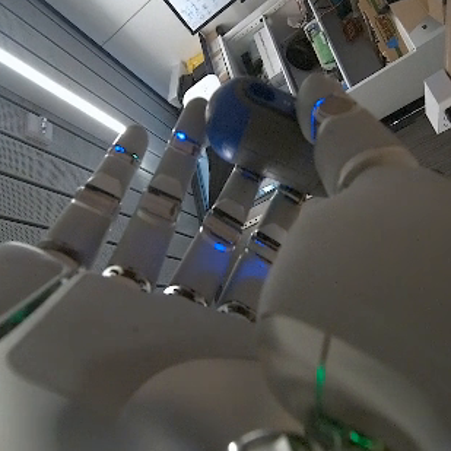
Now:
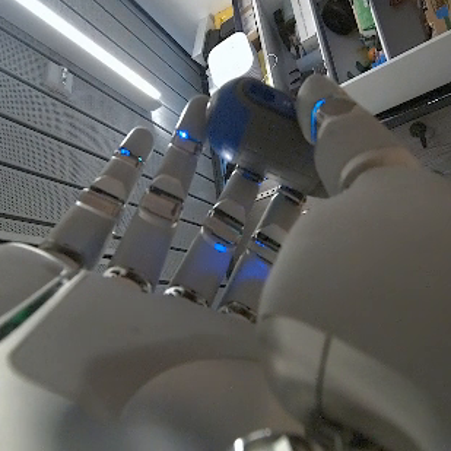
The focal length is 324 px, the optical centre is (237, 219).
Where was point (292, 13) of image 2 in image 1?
[258, 55]
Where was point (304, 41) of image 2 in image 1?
[272, 78]
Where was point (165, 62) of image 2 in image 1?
[142, 107]
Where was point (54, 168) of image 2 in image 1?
[36, 214]
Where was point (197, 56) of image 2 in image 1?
[173, 99]
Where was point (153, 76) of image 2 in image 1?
[131, 121]
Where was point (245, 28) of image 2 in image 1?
[216, 70]
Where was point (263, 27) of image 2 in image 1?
[232, 67]
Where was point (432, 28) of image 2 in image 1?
[385, 57]
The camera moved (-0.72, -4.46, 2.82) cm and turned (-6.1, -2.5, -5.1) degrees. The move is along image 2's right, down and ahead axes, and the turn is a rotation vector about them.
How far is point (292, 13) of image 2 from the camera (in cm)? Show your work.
Same point in image 1: (258, 55)
Lens distortion: small, but non-square pixels can throw off triangulation
Depth ≈ 225.4 cm
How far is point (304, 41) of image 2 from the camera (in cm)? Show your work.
Same point in image 1: (272, 78)
Lens distortion: small, but non-square pixels can throw off triangulation
Depth ≈ 207.9 cm
